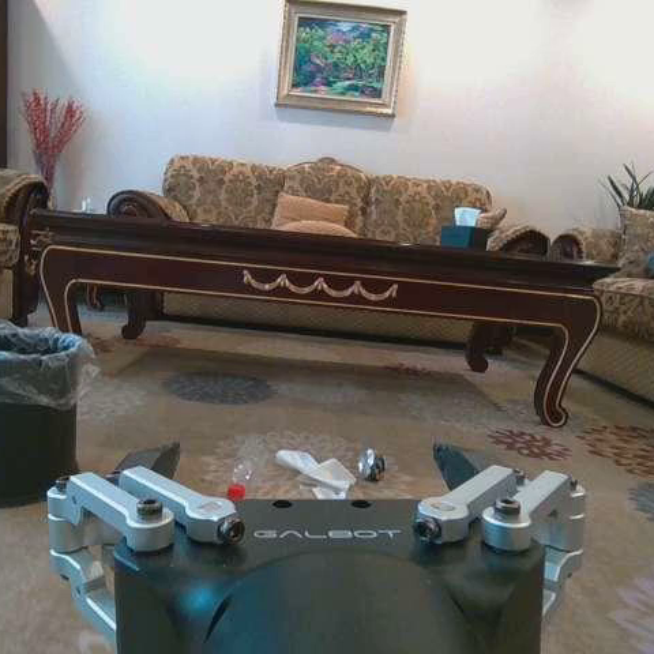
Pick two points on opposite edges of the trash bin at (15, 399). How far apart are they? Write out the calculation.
Actual size ~ 33.7 cm
Edges: (15, 326), (15, 504)
Size in the image = 504 - 326 = 178 px
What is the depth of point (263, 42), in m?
3.501
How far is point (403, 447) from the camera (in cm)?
135.5
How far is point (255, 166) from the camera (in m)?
3.377
